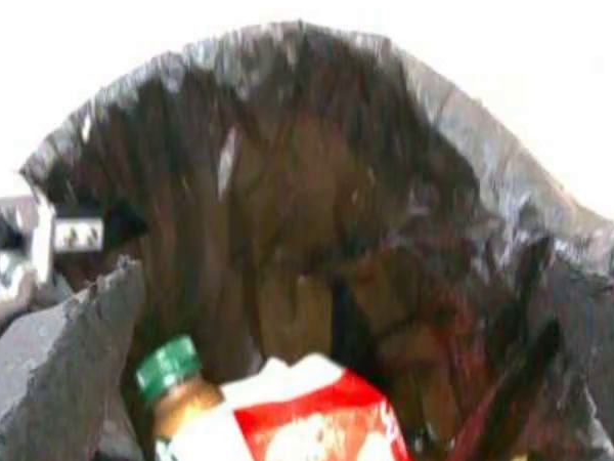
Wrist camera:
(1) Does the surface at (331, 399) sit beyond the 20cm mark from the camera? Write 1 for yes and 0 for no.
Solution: 1
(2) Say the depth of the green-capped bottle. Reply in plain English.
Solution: Measured from the camera, the green-capped bottle is 29.1cm away.
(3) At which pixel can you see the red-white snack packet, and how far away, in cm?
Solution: (319, 444), 31.6cm
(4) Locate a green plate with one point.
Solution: I don't see any green plate in this image.
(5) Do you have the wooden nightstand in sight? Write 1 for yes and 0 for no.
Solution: 0
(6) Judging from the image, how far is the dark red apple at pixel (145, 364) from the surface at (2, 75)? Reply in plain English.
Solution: I don't see the dark red apple anywhere in the frame.
